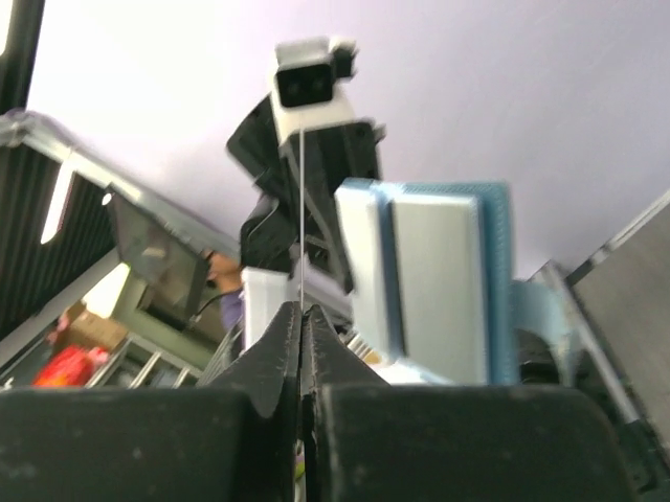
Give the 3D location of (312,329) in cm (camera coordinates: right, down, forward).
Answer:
(-0.6, 2.0, 11.3)

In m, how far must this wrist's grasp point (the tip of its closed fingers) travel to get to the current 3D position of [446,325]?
0.089

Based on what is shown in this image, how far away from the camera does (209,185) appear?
803mm

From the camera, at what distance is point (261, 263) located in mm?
455

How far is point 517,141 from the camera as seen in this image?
0.704 meters

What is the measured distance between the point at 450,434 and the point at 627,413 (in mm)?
575

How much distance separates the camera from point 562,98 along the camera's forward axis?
668mm

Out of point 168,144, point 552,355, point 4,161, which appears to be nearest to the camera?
point 552,355

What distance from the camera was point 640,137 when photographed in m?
0.680

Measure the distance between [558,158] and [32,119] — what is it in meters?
0.880

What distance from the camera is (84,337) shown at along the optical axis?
3.888 meters

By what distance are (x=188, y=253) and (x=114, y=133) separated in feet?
0.904

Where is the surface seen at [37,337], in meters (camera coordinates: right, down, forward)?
(-2.683, 0.778, 3.893)

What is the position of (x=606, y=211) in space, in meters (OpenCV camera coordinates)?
(0.428, -0.062, 0.736)

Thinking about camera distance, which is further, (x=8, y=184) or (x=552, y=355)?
(x=8, y=184)

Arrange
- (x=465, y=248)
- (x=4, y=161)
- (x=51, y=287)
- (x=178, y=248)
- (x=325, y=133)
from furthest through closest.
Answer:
1. (x=51, y=287)
2. (x=4, y=161)
3. (x=178, y=248)
4. (x=325, y=133)
5. (x=465, y=248)

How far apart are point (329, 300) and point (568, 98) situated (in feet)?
1.681

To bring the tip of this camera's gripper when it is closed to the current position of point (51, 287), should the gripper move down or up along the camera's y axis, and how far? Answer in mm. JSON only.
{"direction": "down", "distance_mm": 322}

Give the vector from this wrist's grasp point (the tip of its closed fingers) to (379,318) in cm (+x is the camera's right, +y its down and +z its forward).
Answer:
(3.6, 1.8, 10.4)

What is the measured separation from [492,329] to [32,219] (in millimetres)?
3898

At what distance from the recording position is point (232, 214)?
2.710 feet

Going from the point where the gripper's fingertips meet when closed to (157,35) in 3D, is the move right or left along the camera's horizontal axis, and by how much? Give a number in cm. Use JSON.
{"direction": "left", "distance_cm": 26.5}

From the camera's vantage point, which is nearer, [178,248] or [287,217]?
[287,217]

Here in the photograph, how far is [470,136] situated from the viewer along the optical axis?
709mm

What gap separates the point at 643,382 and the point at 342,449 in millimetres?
591

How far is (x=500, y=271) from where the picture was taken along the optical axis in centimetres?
18.4

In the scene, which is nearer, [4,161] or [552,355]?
[552,355]
